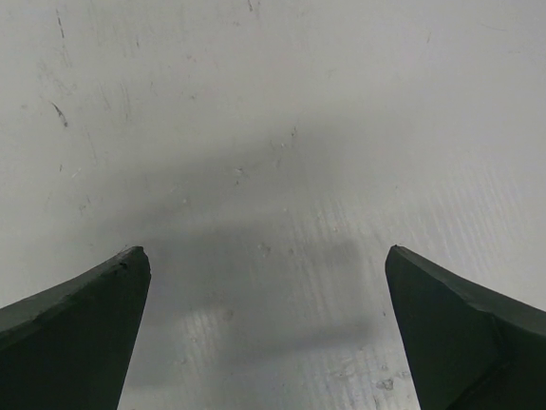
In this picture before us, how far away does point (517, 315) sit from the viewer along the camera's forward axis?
8.6 cm

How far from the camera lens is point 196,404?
0.568ft

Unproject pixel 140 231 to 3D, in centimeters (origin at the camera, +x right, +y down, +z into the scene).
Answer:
(-5.8, 1.2, 17.9)

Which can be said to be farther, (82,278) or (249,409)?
(249,409)

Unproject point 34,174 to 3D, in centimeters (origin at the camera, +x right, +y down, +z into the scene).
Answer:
(-10.6, -1.3, 18.1)

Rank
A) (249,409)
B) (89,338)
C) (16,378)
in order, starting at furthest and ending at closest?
(249,409)
(89,338)
(16,378)

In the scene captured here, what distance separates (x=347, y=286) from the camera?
0.590 ft

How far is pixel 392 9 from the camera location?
0.631 ft

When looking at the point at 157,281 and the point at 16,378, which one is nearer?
the point at 16,378

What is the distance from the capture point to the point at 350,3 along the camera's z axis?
192 mm

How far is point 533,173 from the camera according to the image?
18.7cm

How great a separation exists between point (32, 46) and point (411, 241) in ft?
0.633

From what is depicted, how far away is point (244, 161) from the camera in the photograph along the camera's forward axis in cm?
18.4

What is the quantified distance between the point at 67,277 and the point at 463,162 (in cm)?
18.3

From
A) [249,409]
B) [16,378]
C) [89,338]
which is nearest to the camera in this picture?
[16,378]

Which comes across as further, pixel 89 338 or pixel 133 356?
pixel 133 356

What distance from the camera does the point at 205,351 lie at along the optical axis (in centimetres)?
17.5

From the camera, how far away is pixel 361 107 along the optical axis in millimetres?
187

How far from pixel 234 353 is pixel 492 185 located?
0.452ft

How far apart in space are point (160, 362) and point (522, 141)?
190mm

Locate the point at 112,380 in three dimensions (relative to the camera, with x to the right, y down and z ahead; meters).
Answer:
(-0.046, 0.050, 0.116)

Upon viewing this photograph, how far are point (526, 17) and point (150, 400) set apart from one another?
244mm
